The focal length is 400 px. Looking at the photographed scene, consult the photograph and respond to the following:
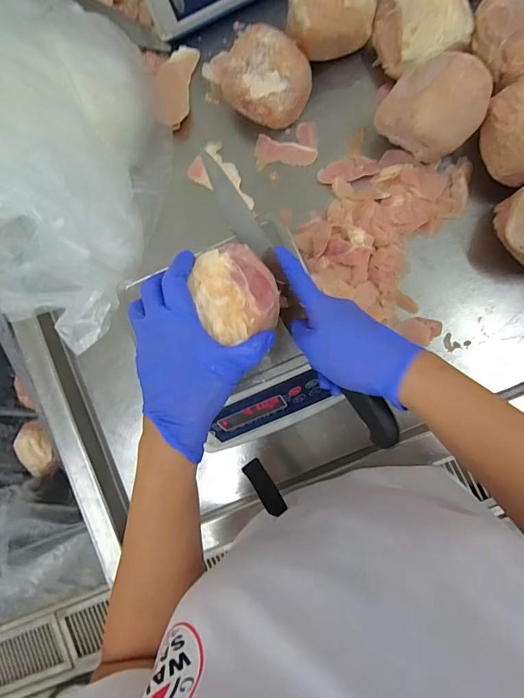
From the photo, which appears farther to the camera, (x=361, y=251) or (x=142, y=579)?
(x=361, y=251)

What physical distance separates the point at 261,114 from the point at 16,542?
0.806 metres

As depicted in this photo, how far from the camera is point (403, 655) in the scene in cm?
18.1

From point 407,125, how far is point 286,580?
51.4 cm

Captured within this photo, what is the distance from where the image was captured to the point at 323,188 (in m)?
0.590

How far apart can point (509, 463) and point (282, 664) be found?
18.8 cm

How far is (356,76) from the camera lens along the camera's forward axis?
594mm

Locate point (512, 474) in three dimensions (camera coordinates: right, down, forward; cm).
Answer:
(16.8, 8.4, 26.5)

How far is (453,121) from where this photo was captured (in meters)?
0.474

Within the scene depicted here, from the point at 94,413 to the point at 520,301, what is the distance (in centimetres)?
63.0

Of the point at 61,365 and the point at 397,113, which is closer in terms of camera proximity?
the point at 397,113

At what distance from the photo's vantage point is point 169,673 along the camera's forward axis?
0.715 feet

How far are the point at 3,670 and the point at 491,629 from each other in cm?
209.5

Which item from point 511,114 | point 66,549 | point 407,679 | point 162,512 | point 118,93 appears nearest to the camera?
point 407,679

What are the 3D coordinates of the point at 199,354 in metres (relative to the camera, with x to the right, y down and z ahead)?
(-0.049, 0.004, 0.316)

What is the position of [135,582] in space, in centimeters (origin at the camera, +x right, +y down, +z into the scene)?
(-10.0, 18.5, 31.4)

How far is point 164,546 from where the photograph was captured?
311mm

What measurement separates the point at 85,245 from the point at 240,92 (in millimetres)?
311

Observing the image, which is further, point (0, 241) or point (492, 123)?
point (0, 241)

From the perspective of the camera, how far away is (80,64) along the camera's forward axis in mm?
471

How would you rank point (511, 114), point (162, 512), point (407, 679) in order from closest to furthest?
point (407, 679), point (162, 512), point (511, 114)

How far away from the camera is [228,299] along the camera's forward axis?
328mm

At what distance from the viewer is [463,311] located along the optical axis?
1.785 ft
